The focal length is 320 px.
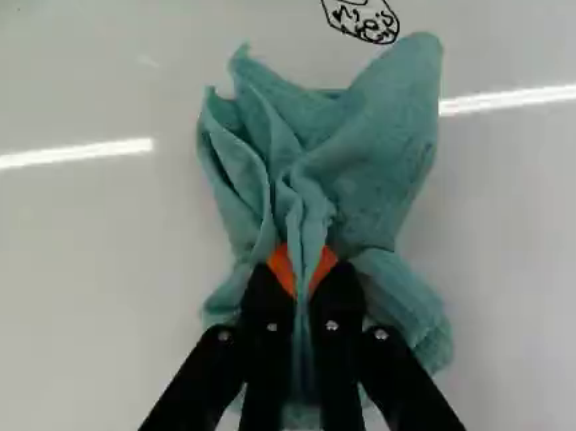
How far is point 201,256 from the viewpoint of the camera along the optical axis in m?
0.227

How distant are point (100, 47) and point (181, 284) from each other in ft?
0.657

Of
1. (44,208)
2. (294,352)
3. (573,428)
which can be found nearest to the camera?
(294,352)

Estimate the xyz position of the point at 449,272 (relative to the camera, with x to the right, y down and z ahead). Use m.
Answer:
(0.107, 0.038, 0.208)

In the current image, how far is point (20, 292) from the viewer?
0.777ft

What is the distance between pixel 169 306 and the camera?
0.225 metres

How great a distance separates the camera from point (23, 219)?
0.243m

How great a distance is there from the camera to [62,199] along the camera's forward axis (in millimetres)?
242

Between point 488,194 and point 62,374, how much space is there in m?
0.317

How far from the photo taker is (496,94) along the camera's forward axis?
21.7cm

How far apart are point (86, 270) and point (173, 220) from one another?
0.234 feet

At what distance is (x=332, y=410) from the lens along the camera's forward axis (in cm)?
9.8

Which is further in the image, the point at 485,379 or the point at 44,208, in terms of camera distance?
the point at 44,208

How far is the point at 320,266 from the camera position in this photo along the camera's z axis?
0.135m

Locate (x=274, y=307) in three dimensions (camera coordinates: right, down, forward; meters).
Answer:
(-0.005, 0.035, 0.123)

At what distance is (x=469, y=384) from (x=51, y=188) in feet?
1.055

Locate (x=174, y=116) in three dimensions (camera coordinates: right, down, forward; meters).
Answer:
(-0.086, -0.075, 0.240)

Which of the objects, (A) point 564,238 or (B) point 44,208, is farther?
(B) point 44,208

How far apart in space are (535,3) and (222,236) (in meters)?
0.290

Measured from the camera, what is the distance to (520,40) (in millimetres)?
219

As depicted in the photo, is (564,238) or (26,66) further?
(26,66)

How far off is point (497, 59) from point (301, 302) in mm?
229

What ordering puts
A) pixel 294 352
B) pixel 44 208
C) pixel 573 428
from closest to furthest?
pixel 294 352
pixel 573 428
pixel 44 208
